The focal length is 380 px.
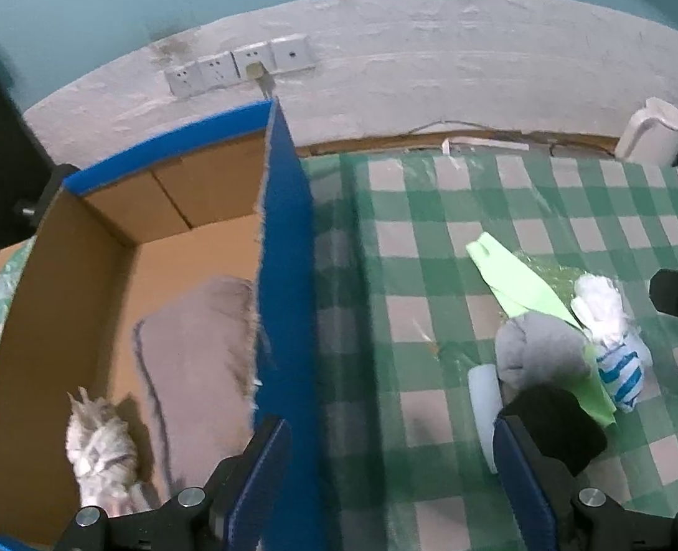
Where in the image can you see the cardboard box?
(50,301)

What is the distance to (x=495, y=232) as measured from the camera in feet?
1.002

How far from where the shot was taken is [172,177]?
1.019 ft

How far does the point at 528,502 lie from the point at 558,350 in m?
0.162

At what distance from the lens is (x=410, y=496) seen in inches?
7.78

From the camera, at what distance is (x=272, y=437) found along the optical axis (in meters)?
0.097

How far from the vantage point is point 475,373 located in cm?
23.1

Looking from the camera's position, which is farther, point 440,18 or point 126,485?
point 440,18

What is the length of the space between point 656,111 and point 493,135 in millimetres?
431

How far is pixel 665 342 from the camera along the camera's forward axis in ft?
0.769

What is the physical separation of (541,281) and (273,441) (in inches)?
9.01

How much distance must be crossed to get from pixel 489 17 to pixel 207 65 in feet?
2.019

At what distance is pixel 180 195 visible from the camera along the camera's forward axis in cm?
33.0

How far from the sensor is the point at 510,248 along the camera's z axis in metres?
0.297

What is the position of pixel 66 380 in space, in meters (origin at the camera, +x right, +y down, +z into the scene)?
(-0.248, 0.082, 0.270)

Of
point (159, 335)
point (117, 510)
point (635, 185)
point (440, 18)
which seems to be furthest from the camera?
point (440, 18)

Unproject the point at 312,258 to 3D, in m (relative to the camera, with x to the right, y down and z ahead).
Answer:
(-0.021, -0.014, 0.300)

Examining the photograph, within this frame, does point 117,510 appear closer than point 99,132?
Yes
